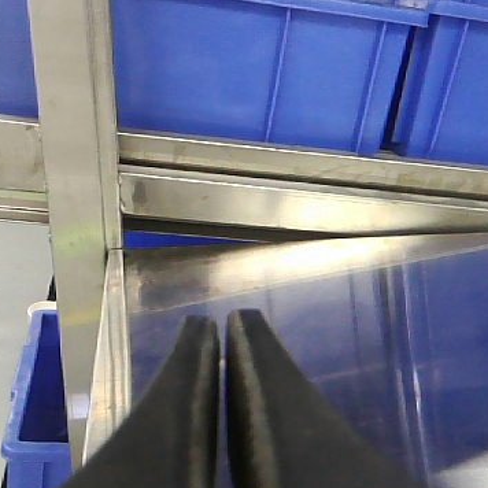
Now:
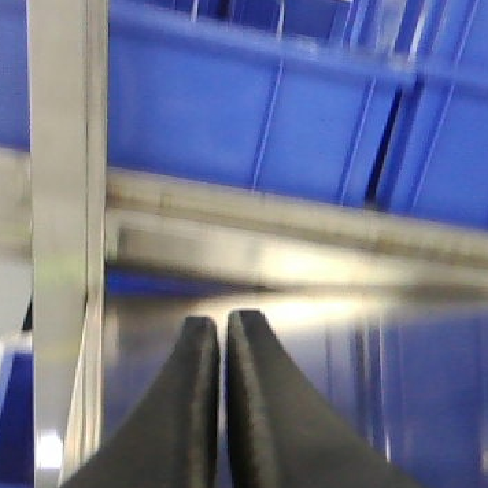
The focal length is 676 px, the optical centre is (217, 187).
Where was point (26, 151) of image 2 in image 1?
[35, 115]
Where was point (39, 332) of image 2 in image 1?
[62, 294]
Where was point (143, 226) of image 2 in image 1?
[158, 185]
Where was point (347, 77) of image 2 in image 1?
[357, 19]
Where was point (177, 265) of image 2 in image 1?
[195, 220]
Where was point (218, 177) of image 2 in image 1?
[231, 131]
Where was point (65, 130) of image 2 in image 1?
[73, 91]
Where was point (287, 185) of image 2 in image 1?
[301, 135]
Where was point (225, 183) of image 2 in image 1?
[239, 136]
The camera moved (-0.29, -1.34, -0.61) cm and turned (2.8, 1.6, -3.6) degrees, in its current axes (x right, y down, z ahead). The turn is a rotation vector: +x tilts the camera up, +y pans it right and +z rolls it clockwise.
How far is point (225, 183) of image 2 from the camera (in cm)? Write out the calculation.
Match in image 1: (239, 136)
Lens distortion: small
Corrected for the turn = (239, 136) rotated by (-2.8, -1.6, 3.6) degrees = (222, 170)
Parallax in y = 170 - 183 = -13 px
Pixels from centre = 170 - 187 = -17 px
Depth = (focal length * move down - pixels from centre * move ahead) / parallax = (676 * (-1.34) - (-17) * (-0.61)) / (-13) = (-905.84 - 10.37) / (-13) = -916.21 / (-13) = 70.5 cm
